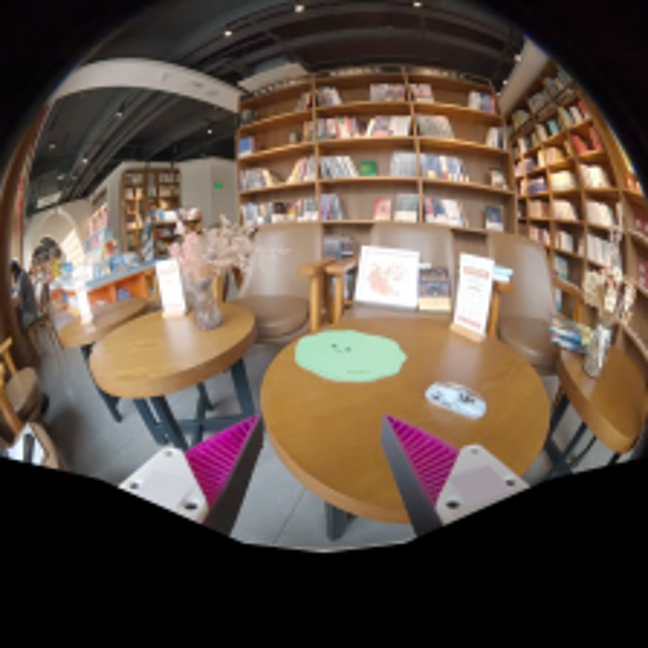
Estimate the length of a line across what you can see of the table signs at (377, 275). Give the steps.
True span ≈ 30.0 cm
Edge pixels: (356, 273), (417, 280)
Span in pixels = sqrt((417 - 356)^2 + (280 - 273)^2) = 61 px
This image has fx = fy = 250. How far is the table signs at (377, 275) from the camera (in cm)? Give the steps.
Depth = focal length * true span / span in pixels = 250 * 30.0 / 61 = 123.0 cm
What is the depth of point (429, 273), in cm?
113.9
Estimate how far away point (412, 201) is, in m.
1.841
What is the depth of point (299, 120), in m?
1.799
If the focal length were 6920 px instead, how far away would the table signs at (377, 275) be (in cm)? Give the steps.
Depth = focal length * true span / span in pixels = 6920 * 30.0 / 61 = 3403.3 cm
